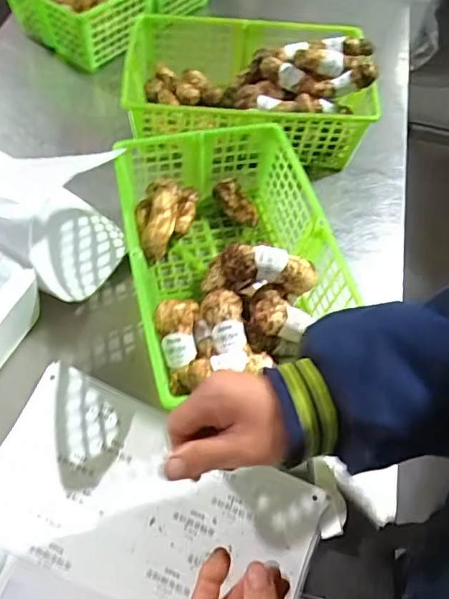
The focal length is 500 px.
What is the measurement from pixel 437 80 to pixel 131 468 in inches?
72.08

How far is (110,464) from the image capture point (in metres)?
0.496

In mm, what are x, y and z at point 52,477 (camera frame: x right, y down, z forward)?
(-171, 177, 483)

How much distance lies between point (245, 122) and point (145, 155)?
13.0 cm

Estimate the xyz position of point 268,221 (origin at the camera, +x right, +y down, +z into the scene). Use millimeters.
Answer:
(58, -104, 674)

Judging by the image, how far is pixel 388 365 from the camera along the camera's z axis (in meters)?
0.306

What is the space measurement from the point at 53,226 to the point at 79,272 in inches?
3.43

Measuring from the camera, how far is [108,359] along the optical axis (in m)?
0.559

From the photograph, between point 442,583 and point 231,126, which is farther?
point 231,126

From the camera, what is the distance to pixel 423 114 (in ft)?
5.770

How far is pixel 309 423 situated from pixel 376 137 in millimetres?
586

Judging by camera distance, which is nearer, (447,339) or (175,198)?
(447,339)

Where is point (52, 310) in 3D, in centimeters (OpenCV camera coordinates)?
(-20.0, 1.3, 56.7)

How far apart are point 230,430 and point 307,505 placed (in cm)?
20.9

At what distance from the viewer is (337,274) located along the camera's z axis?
529mm

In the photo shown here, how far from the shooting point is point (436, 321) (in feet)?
1.057

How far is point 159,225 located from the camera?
580mm

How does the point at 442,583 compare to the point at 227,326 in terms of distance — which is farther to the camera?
the point at 227,326

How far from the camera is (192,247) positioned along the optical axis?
63.1 centimetres

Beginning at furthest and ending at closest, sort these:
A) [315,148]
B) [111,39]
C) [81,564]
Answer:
[111,39] → [315,148] → [81,564]

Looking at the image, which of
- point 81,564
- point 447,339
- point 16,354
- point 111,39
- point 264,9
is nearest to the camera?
point 447,339

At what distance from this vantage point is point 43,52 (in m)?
0.799

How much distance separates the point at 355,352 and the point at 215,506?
0.258 meters
